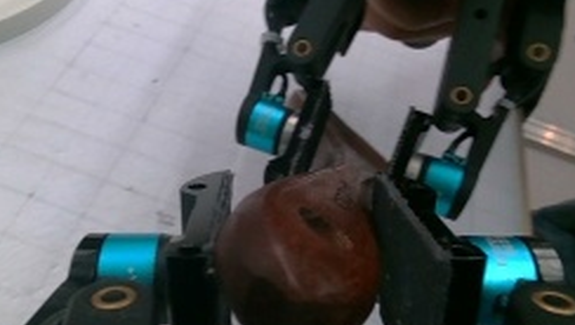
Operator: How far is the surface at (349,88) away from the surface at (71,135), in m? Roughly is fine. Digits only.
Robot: 0.15
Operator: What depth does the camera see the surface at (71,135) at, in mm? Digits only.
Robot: 227
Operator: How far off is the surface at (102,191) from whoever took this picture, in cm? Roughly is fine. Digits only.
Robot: 21
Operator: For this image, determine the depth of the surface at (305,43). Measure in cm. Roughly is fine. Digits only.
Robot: 15
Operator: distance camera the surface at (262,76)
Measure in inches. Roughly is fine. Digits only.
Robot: 6
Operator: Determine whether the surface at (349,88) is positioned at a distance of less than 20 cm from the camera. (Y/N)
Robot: N
